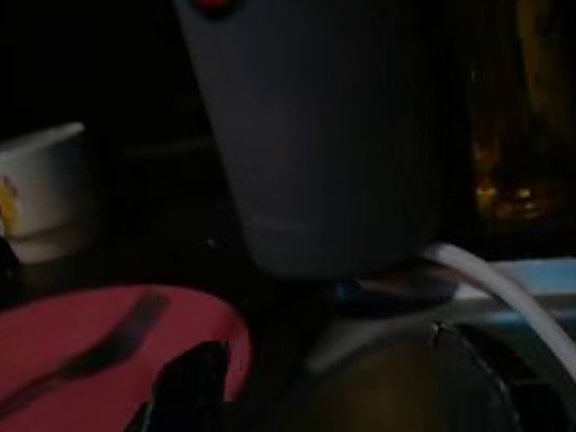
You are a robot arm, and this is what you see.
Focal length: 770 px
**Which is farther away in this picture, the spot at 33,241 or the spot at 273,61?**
The spot at 33,241

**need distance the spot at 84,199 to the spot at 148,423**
0.45 m

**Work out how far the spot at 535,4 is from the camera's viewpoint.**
0.35 m

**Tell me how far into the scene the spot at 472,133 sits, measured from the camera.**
0.38 m

